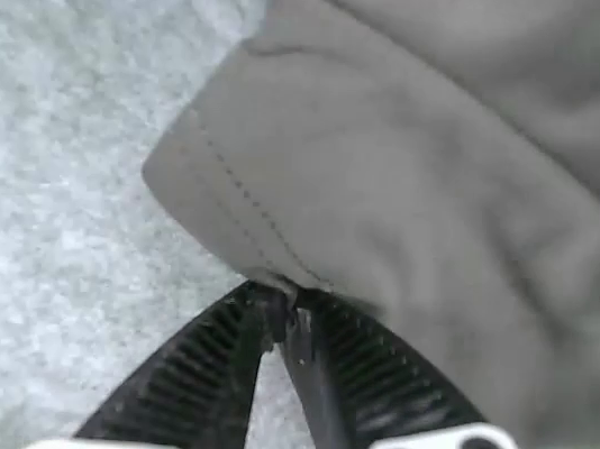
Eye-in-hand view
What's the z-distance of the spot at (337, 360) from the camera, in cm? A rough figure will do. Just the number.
10
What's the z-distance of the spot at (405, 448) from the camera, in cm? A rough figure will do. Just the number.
8
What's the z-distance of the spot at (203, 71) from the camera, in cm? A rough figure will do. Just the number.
10
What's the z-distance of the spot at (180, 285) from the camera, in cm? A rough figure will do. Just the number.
12
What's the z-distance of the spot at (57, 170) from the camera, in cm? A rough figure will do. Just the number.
11
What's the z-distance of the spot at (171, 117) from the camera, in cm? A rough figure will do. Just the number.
10
